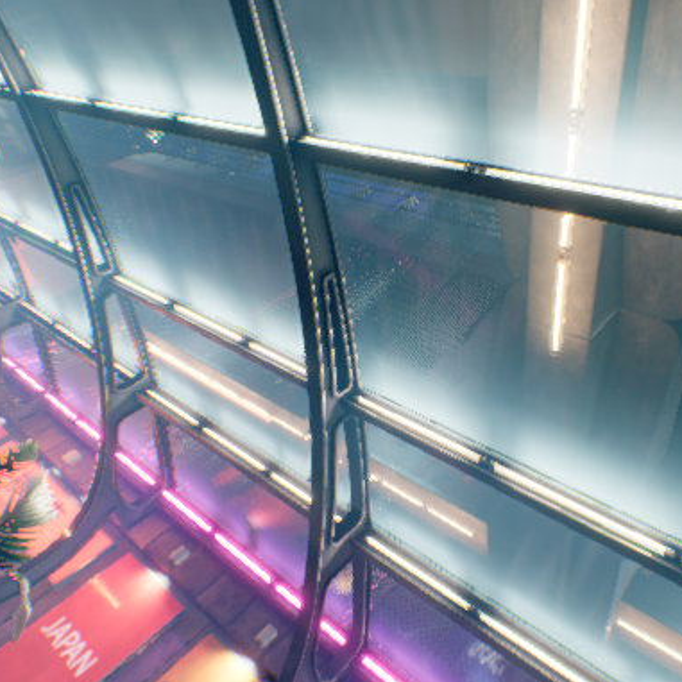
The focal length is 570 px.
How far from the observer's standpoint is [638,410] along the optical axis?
1237cm

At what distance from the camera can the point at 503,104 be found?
11.1 metres

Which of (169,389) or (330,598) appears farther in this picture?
(169,389)

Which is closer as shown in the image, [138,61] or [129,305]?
[129,305]

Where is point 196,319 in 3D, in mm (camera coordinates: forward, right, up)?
(11079, -2582, 361)

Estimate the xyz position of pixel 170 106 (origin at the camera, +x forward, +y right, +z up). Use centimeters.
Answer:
(2435, -649, 919)

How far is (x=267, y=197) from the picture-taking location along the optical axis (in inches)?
975

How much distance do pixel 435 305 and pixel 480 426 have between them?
4286mm

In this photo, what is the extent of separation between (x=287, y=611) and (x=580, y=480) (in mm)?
7996

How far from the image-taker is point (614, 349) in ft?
40.9

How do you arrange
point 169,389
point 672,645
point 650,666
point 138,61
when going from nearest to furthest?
1. point 672,645
2. point 650,666
3. point 138,61
4. point 169,389

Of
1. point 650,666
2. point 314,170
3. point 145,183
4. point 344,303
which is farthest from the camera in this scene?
point 145,183

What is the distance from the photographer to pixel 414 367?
19.1 meters

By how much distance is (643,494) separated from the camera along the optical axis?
1395 centimetres

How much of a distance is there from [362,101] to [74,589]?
15.0 m

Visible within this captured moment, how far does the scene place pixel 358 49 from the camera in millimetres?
14213

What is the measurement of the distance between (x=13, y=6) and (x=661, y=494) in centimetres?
3092

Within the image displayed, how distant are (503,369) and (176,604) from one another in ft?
32.3

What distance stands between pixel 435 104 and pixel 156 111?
8.87 metres

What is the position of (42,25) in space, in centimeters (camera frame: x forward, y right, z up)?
(2576, -1177, 1261)

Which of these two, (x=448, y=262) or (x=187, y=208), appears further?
(x=187, y=208)

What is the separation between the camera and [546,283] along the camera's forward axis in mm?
11488

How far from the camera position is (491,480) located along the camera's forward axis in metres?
6.70
